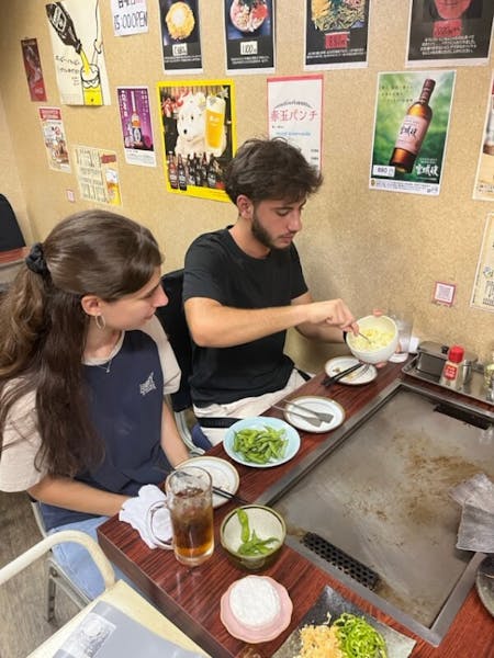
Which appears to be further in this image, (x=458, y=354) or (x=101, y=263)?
(x=458, y=354)

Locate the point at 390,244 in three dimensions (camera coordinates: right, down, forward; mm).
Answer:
(436, -259, 1464)

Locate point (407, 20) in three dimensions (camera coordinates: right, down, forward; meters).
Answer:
(0.41, -0.79, 1.22)

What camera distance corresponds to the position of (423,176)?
1325mm

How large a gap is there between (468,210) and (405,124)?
291mm

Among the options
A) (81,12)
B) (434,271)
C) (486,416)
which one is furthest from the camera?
(81,12)

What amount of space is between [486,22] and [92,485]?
1431 mm

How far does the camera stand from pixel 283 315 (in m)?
1.29

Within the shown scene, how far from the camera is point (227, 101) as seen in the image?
67.3 inches

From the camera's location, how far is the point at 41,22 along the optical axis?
244 centimetres

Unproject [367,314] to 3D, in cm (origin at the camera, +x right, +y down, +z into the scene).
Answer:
(40, -5, 160)

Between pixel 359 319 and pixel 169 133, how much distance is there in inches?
45.1

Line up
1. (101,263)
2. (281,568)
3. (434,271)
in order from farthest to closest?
(434,271), (101,263), (281,568)

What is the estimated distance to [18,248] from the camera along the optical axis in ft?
10.4

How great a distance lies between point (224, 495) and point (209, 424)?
614 millimetres

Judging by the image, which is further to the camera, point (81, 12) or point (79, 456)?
point (81, 12)

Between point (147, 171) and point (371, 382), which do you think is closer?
point (371, 382)

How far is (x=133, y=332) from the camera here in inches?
47.3

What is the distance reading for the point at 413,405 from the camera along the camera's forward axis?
1.23 meters

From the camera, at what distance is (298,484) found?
971 millimetres

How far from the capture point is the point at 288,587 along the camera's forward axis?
746 mm

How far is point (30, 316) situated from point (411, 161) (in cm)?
106

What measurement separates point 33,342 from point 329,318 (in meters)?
0.72
